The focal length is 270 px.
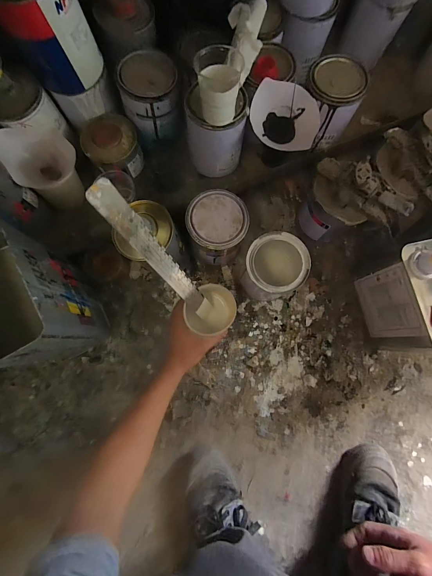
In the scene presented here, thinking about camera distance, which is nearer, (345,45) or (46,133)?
(46,133)

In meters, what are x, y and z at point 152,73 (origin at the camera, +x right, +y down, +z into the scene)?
(-0.105, -0.354, 0.452)

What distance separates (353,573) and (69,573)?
0.400 metres

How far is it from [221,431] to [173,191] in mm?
491

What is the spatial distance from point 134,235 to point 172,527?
521mm

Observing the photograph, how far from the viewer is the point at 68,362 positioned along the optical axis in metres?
0.547

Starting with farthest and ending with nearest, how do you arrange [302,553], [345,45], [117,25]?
1. [345,45]
2. [302,553]
3. [117,25]

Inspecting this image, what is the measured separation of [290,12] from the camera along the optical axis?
0.495 m

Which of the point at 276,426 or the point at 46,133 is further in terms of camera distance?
the point at 276,426

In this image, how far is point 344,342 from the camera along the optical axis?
0.570 m

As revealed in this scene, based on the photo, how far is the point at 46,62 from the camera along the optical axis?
0.401 meters

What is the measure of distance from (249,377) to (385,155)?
1.598 ft

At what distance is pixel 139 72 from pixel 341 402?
0.706m

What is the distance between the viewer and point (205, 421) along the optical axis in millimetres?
535

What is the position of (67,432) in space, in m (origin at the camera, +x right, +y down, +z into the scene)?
(-0.284, 0.276, 0.523)

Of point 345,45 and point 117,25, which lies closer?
point 117,25

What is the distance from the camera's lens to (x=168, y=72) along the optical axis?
18.08 inches

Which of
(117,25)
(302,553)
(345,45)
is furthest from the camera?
(345,45)

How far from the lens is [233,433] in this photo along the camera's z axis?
534 millimetres

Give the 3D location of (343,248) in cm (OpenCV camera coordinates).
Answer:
(28.0, -8.7, 60.1)

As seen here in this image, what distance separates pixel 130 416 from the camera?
39.2 centimetres

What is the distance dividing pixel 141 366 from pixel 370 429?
18.66 inches

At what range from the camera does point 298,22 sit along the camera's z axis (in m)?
0.505
